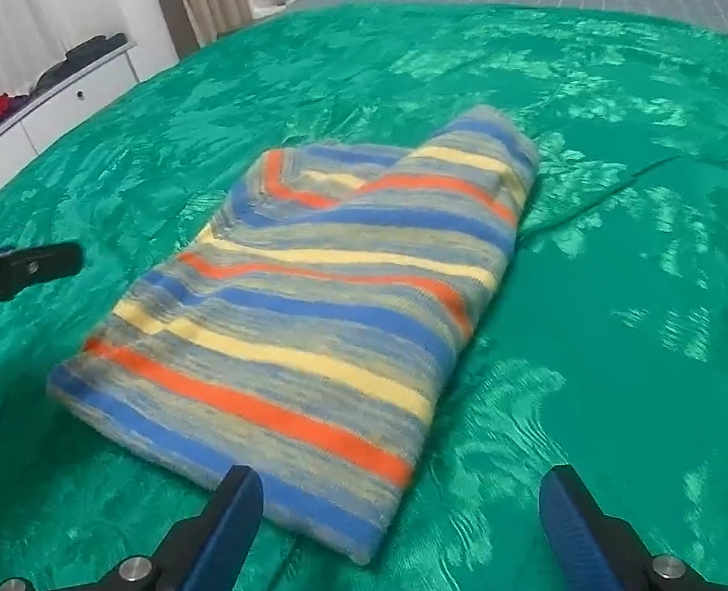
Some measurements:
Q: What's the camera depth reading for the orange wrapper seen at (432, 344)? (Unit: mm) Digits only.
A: can't see any orange wrapper
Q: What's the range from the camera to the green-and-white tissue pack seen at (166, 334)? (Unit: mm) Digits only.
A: not in view
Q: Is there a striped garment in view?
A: yes
